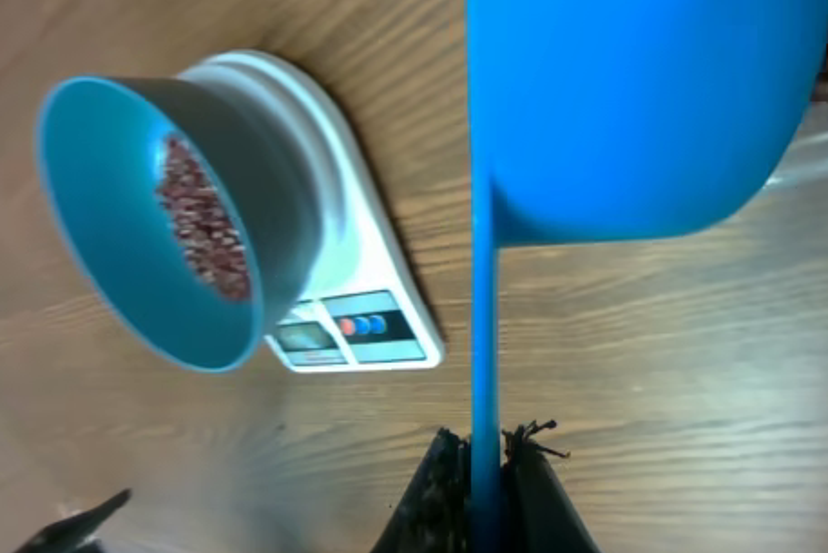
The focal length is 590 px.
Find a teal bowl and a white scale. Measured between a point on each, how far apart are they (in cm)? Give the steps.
Teal bowl: at (111, 118), depth ~ 33.5 cm
White scale: at (356, 327), depth ~ 39.3 cm
Difference across the image ~ 18.0 cm
Depth difference = 39.3 - 33.5 = 5.8 cm
Distance = sqrt(difference across the image**2 + depth difference**2) = sqrt(18.0**2 + 5.8**2) = 18.9 cm
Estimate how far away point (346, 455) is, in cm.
49.1
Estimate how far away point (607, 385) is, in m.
0.338
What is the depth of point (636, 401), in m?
0.333
